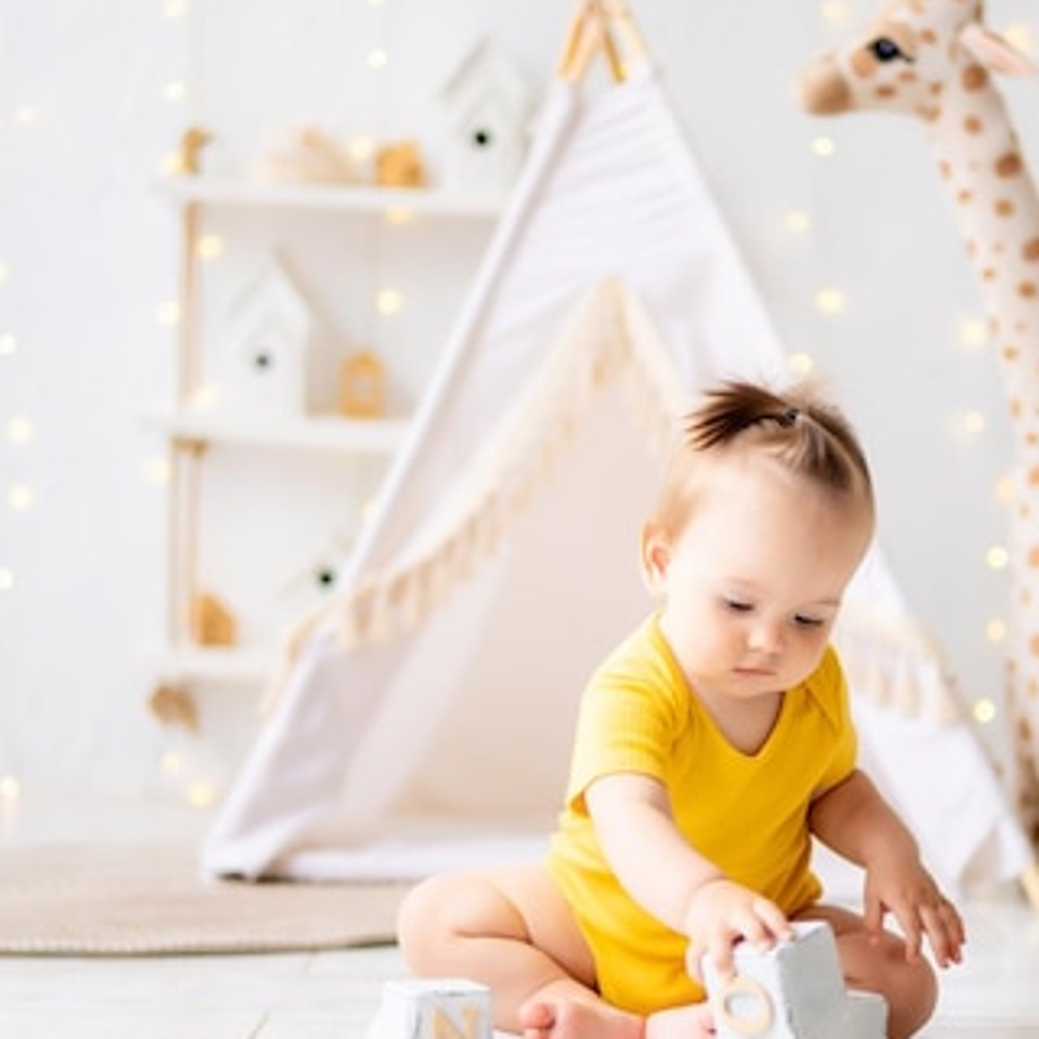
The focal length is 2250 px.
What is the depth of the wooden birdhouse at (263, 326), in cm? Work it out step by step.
Opposite edges: (275, 255), (262, 416)
Real size ≈ 24.3 cm
Size in pixels = sqrt((275 - 262)^2 + (416 - 255)^2) = 162 px
Distance = focal length * real size / size in pixels = 2250 * 24.3 / 162 = 337.5 cm
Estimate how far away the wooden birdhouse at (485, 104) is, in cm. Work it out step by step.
Opposite edges: (489, 36), (478, 191)
Real size ≈ 23.4 cm
Size in pixels = sqrt((489 - 478)^2 + (191 - 36)^2) = 155 px
Distance = focal length * real size / size in pixels = 2250 * 23.4 / 155 = 339.7 cm
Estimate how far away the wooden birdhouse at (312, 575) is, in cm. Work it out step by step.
Opposite edges: (266, 618), (350, 540)
Real size ≈ 17.5 cm
Size in pixels = sqrt((350 - 266)^2 + (618 - 540)^2) = 115 px
Distance = focal length * real size / size in pixels = 2250 * 17.5 / 115 = 342.4 cm
